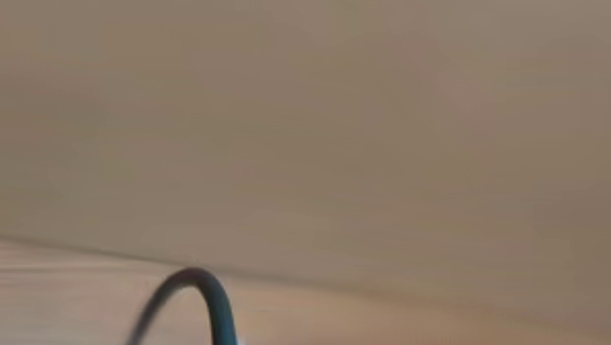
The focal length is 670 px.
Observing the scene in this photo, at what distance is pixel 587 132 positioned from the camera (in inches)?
26.33

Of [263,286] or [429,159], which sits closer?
[429,159]

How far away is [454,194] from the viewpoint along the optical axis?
2.316ft

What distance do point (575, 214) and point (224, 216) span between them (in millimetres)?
387

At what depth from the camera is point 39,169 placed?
585 mm

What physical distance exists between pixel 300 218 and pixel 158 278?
0.537ft

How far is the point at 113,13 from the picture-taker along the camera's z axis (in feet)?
1.595

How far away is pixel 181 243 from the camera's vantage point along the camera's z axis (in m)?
0.692

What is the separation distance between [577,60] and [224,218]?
355 millimetres

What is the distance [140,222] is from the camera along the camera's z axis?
660 millimetres

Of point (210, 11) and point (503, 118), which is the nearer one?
point (210, 11)

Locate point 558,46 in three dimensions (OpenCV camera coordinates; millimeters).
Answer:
(210, -106, 581)

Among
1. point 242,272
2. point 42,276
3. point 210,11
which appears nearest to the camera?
point 210,11

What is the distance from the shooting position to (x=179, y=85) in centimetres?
54.5

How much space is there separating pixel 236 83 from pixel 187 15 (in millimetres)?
78

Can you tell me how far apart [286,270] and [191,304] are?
0.384 ft

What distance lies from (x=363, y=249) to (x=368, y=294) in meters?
0.092

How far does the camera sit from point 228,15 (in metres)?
0.506

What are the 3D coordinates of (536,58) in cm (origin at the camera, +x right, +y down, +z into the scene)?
(19.4, -9.7, 58.9)

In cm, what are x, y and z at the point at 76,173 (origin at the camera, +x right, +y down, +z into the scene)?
(-21.2, 0.1, 59.7)

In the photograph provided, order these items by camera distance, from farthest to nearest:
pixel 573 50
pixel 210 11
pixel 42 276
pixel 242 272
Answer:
1. pixel 242 272
2. pixel 42 276
3. pixel 573 50
4. pixel 210 11

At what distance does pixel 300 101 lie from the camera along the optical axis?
58.0 cm
